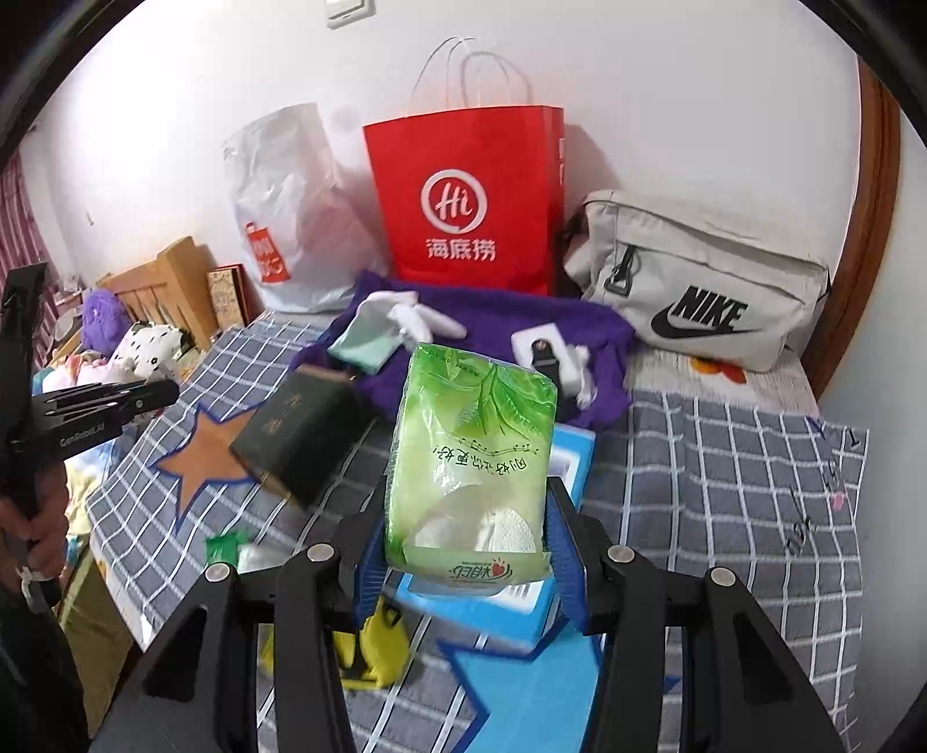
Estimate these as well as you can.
Query: What's the actual width across the green tissue pack?
(1) 1.9in
(2) 2.9in
Result: 1
Query: For this photo, is the grid-pattern sheet at column 710, row 476 or the green tissue pack closer to the camera?
(1) the green tissue pack
(2) the grid-pattern sheet
Result: 1
Query: Give the depth of the red paper bag at column 468, row 184 relative to the camera.
(1) 6.6in
(2) 3.0in
(3) 31.7in
(4) 14.5in
Result: 4
